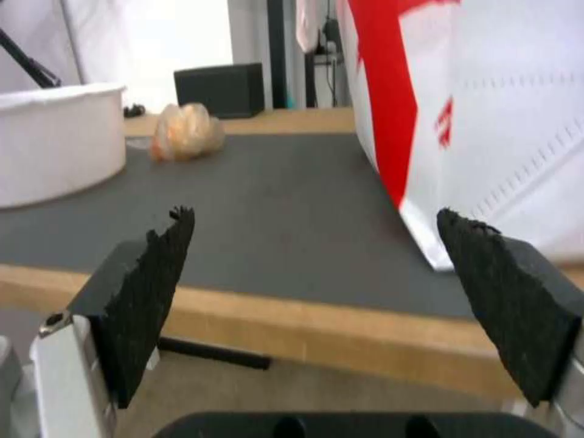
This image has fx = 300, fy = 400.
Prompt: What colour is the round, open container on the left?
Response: White

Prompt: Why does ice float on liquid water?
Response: Ice floats because water expands as it freezes, making ice less dense than liquid water.

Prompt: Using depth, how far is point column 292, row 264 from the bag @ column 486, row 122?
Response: roughly 163 mm

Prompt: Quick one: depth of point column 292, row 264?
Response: roughly 259 mm

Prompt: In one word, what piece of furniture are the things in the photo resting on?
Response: Table

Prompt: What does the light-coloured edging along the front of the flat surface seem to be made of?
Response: Wood

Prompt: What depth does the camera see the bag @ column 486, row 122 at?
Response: roughly 188 mm

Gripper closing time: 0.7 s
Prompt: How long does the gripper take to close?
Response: 0.7 s

